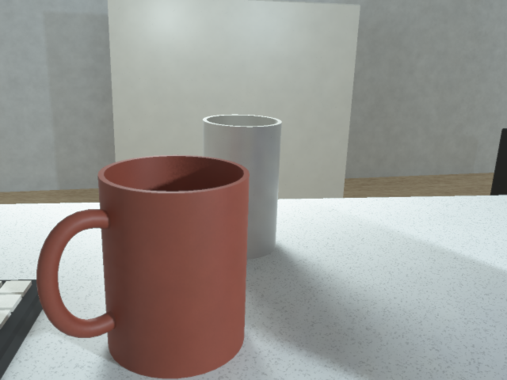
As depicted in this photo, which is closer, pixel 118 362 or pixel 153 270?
pixel 153 270

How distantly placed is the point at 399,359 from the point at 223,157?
7.69 inches

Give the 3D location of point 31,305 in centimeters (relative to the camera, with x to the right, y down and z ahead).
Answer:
(-13.9, 7.2, 30.7)

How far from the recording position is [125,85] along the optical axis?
1632mm

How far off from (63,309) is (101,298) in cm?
9.7

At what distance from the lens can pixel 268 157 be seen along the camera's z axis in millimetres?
396

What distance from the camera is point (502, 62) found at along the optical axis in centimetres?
323.0

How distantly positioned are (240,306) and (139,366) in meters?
0.06

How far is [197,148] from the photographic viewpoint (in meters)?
1.73

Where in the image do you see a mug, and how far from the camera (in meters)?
[162, 264], 0.246 meters

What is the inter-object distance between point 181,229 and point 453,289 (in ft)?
0.78

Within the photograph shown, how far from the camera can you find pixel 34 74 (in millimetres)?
2545

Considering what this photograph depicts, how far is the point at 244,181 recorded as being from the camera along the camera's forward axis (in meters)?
0.26

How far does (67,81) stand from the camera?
259.5cm

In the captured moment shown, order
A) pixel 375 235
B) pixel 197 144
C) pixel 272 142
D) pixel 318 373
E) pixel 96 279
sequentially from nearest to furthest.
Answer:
pixel 318 373
pixel 96 279
pixel 272 142
pixel 375 235
pixel 197 144

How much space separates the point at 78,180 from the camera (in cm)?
275.6

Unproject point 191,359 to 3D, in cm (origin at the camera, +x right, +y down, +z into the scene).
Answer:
(-3.3, 9.1, 26.4)

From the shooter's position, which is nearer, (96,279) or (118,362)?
(118,362)
